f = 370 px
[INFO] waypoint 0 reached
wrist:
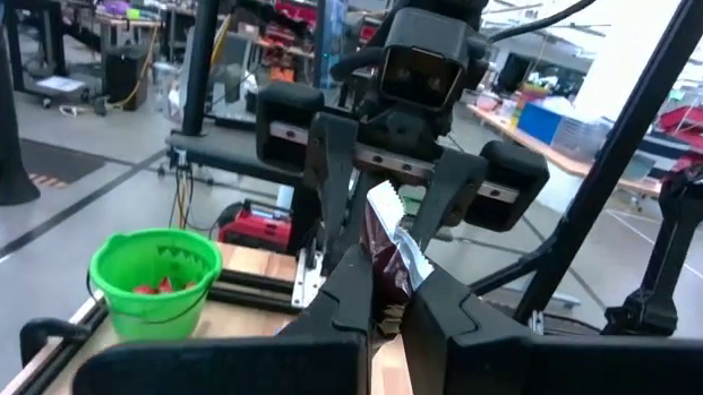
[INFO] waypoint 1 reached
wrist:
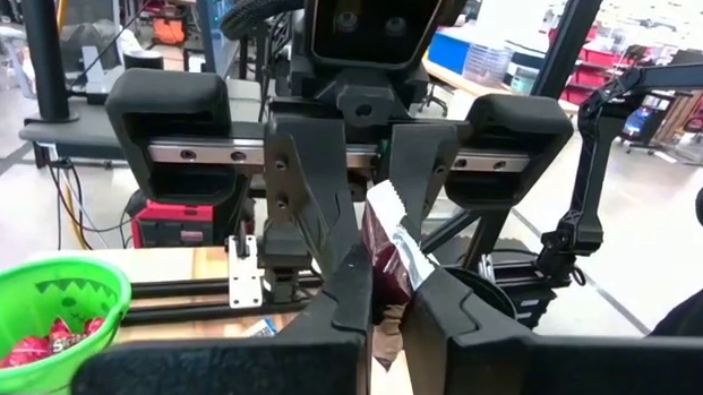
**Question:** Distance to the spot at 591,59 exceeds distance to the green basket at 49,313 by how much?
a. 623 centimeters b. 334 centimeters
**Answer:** b

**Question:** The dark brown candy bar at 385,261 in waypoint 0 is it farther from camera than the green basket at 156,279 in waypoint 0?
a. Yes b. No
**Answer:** b

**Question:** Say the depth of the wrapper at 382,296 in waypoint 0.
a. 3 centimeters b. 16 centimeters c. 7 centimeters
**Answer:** c

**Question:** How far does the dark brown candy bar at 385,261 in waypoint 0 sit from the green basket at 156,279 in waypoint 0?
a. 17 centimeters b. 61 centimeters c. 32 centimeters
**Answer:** b

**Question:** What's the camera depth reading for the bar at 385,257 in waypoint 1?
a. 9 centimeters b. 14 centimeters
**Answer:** a

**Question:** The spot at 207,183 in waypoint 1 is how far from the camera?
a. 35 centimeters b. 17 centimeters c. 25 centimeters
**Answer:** b

